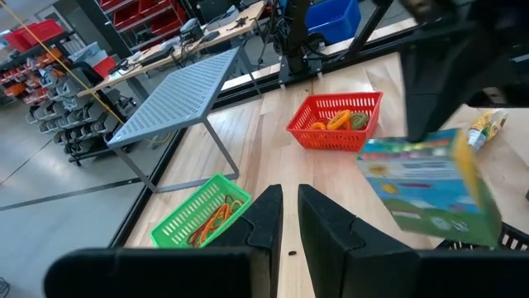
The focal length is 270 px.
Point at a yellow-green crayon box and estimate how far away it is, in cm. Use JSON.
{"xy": [423, 176], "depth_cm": 19.3}
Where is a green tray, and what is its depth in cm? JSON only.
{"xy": [173, 230], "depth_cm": 45.7}
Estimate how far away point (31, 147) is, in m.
3.949
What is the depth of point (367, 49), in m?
0.705
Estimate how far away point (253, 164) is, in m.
0.559
